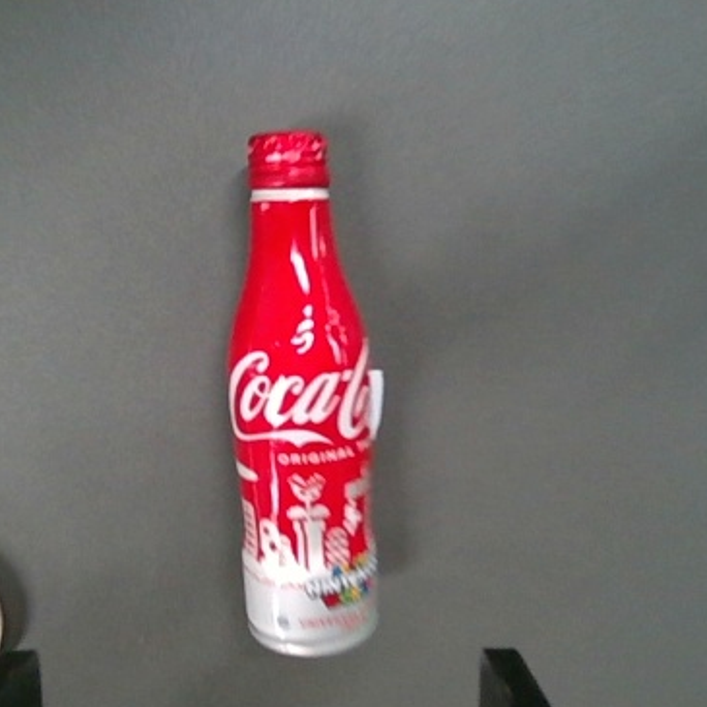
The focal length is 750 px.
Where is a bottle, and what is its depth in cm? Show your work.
Position in the image: (305, 388)
Edges: (306, 132), (306, 655)
Apparent size = 655 - 132 = 523 px
Physical size ~ 17.9 cm
Depth = focal length * physical size / apparent size = 750 * 17.9 / 523 = 25.7 cm
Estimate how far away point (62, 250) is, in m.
0.28
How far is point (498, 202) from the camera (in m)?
0.29
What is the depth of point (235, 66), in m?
0.27
